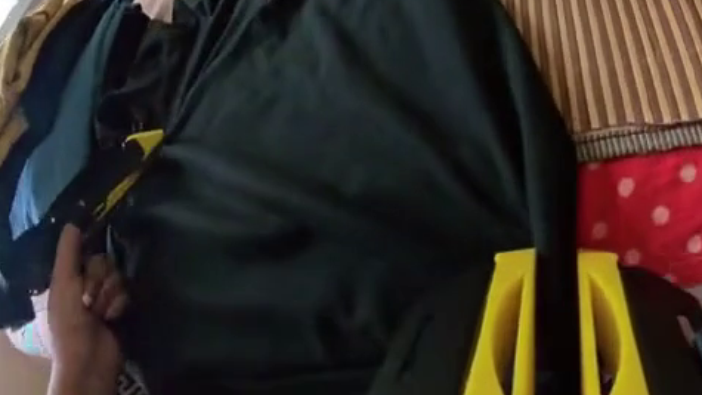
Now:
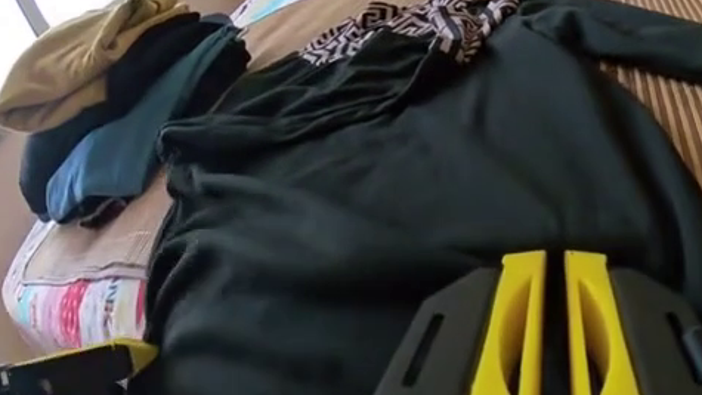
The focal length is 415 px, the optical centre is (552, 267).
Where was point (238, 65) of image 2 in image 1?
[139, 30]
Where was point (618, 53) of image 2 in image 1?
out of view
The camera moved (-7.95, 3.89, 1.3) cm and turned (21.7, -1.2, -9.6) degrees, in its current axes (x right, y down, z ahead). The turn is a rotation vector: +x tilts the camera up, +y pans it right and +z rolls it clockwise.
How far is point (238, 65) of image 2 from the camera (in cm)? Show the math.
Match in image 1: (139, 30)
Lens distortion: too large to triangulate
Depth ≈ 62.8 cm
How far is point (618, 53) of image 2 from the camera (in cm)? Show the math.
Match in image 1: out of view, so can't triangulate
Depth ≈ 35.2 cm
